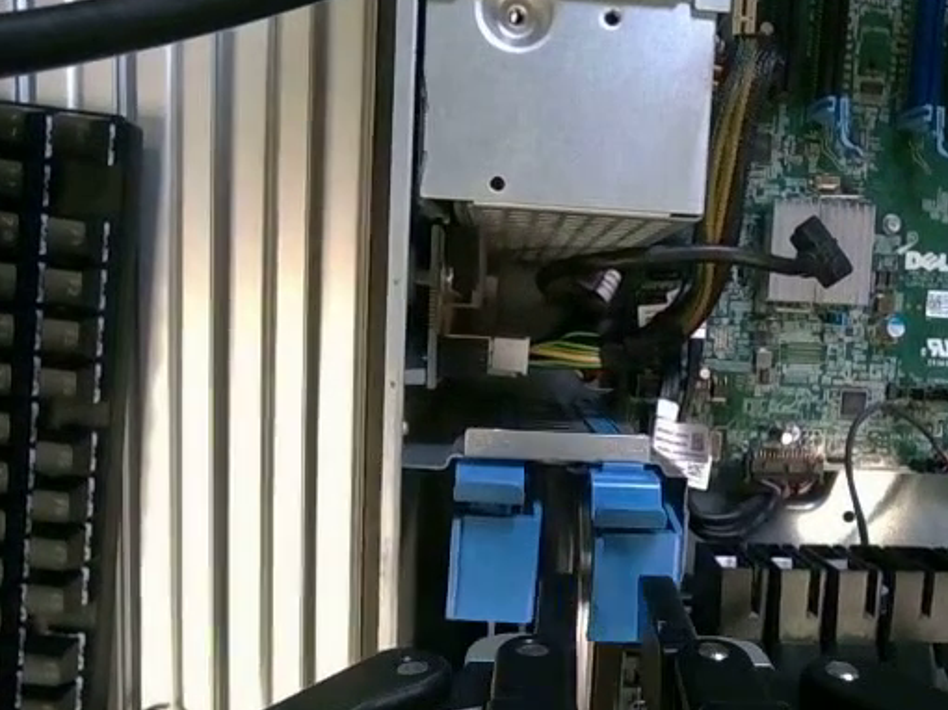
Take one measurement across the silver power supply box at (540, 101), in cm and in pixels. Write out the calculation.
Physical size ≈ 6.2 cm
Endpoints: (424, 101), (711, 101)
Size in the image = 711 − 424 = 287 px
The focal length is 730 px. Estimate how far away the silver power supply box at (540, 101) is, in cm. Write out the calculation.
Distance = focal length × physical size ÷ size in the image = 730 × 6.2 ÷ 287 = 15.8 cm
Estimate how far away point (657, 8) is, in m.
0.156
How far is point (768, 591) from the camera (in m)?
0.253
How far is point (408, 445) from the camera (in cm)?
17.7
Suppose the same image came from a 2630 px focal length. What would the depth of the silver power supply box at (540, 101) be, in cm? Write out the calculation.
Distance = focal length × physical size ÷ size in the image = 2630 × 6.2 ÷ 287 = 56.8 cm
